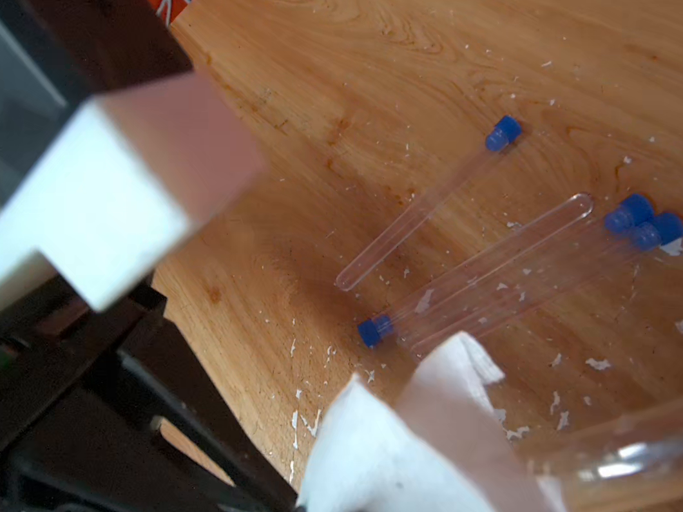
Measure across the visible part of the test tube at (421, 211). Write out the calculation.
Real size ~ 16.4 cm
Edge pixels: (340, 288), (517, 123)
Apparent size = sqrt((517 - 340)**2 + (288 - 123)**2) = 242 px
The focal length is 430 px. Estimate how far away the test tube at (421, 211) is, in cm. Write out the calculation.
Depth = focal length * real size / apparent size = 430 * 16.4 / 242 = 29.1 cm
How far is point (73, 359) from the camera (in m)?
0.11
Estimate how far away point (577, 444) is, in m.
0.23
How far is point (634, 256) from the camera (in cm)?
24.7
